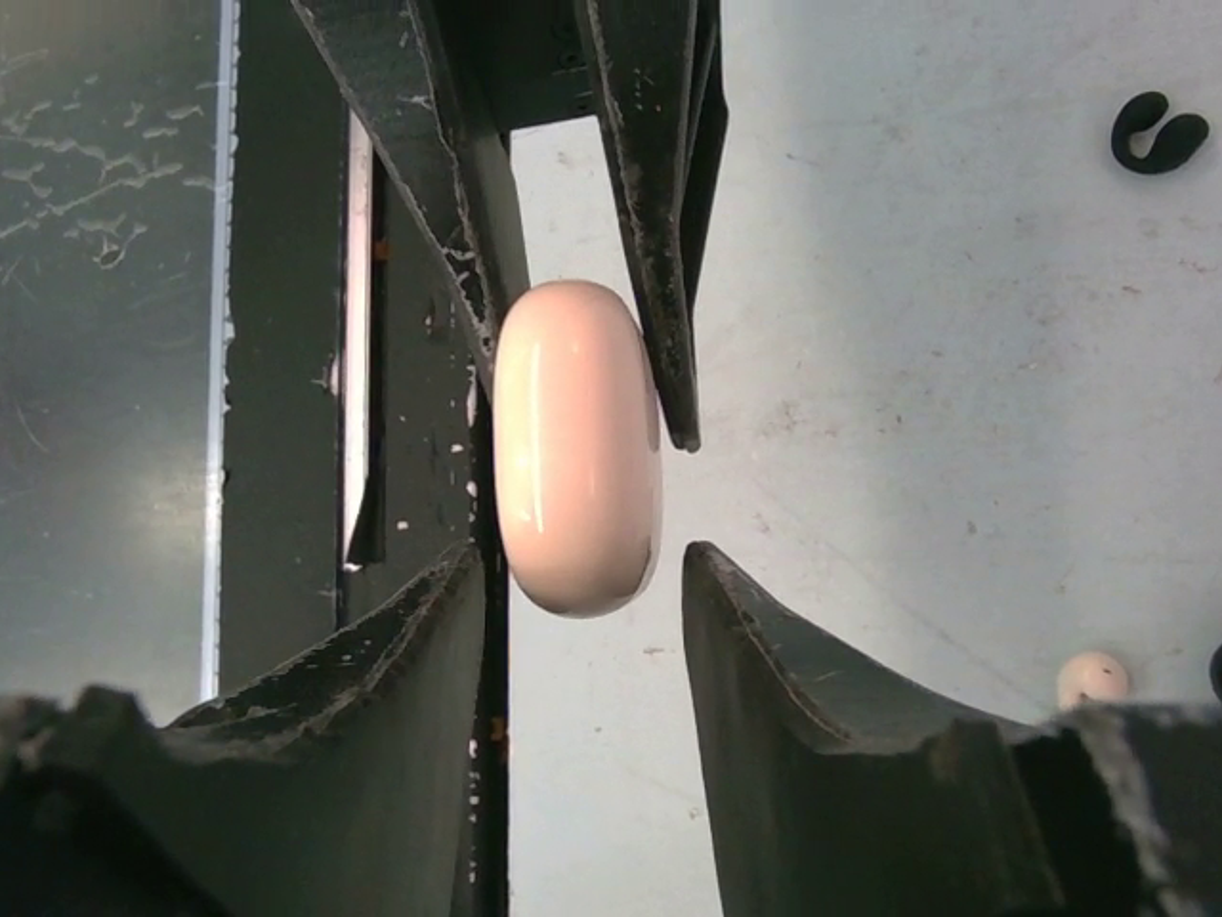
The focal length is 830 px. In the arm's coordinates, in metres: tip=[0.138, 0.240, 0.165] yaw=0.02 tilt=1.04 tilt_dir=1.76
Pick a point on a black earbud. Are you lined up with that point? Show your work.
Black earbud: at (1158, 130)
Spot straight below the gripper: (579, 558)
Gap right in the picture ≈ 0.152 m
Gap up in the picture ≈ 0.136 m
Picture right, in the arm's axes = (cos(yaw), sin(yaw)) = (cos(0.02), sin(0.02)) = (1.000, 0.020)
Picture up, in the arm's axes = (-sin(yaw), cos(yaw)) = (-0.020, 1.000)
Move = gap right * picture right + gap up * picture up = 0.152 * (1.000, 0.020) + 0.136 * (-0.020, 1.000) = (0.149, 0.139) m
Goal = tip + move = (0.138, 0.240) + (0.149, 0.139) = (0.287, 0.379) m
Distance to move = sqrt(0.149^2 + 0.139^2) = 0.204 m
Lined up (within 0.02 m)? 0.204 >= 0.02, so no
